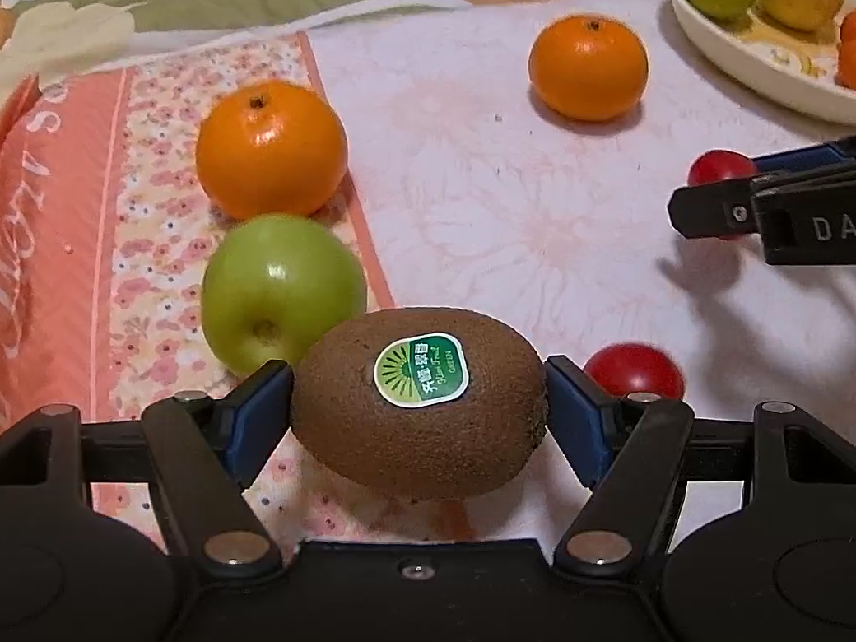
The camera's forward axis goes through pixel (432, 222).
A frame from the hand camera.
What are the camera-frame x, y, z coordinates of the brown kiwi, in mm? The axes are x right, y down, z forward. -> (6, 47, 127)
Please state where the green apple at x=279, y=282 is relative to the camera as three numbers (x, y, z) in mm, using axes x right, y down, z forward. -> (-40, 14, 173)
